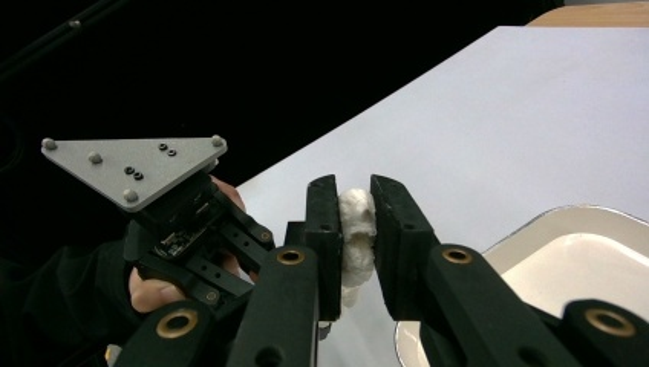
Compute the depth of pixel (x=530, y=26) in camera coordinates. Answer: The camera is 18.2 inches from pixel (x=530, y=26).
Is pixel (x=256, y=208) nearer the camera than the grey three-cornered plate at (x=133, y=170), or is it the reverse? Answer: the grey three-cornered plate at (x=133, y=170)
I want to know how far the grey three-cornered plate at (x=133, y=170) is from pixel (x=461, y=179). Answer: About 9.9 inches, straight-line.
